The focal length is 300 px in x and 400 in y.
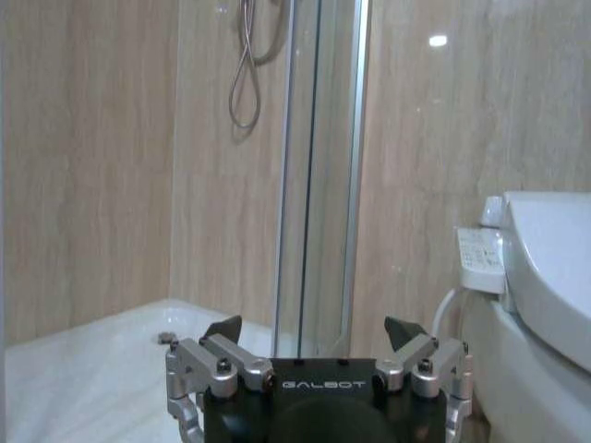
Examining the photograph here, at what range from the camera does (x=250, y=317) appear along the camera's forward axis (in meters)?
0.979

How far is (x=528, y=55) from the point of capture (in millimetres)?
720

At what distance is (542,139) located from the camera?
718 millimetres

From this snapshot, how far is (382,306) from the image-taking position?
2.748 feet

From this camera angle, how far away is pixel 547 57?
0.710 meters

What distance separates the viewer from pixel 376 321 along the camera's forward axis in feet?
2.763
